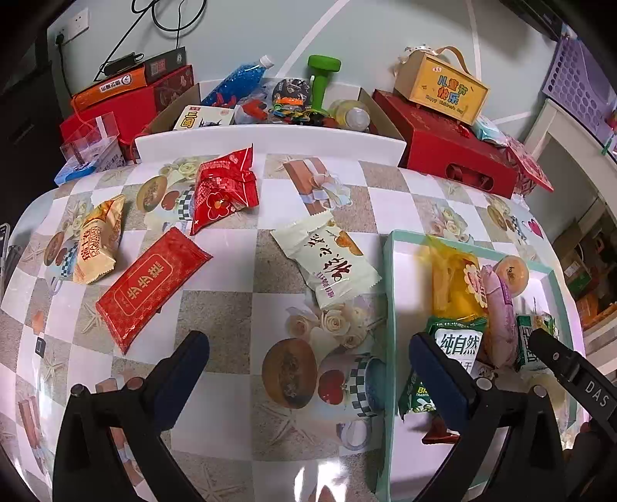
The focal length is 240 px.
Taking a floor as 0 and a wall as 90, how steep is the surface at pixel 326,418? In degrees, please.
0
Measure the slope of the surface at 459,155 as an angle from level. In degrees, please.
67
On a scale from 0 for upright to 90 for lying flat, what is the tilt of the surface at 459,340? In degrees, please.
60
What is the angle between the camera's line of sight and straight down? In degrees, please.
35
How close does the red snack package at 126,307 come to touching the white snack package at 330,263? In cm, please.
5.8
